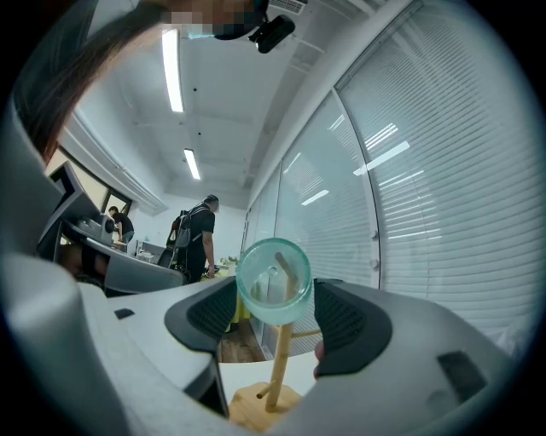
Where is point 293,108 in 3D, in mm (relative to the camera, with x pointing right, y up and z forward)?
(318, 1624, 1659)

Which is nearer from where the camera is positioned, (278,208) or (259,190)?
(278,208)

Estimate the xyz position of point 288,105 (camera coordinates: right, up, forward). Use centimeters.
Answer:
(27.4, 192.2, 188.2)

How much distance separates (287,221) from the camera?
1.202m

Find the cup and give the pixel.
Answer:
[273,282]

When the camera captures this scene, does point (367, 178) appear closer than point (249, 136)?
Yes

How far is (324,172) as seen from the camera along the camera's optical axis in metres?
0.797

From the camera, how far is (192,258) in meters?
1.212

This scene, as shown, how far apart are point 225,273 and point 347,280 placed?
167.7 centimetres

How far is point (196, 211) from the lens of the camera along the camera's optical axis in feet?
4.472

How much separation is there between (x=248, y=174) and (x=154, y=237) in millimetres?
3581

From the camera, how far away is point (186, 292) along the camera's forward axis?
0.181 feet

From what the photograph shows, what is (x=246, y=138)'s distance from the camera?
2659mm

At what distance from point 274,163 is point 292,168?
80.9cm

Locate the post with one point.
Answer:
(279, 369)

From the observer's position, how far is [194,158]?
2.621 m

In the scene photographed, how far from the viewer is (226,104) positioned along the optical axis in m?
1.882

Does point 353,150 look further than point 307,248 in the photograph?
No

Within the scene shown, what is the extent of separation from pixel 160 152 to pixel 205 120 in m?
1.966
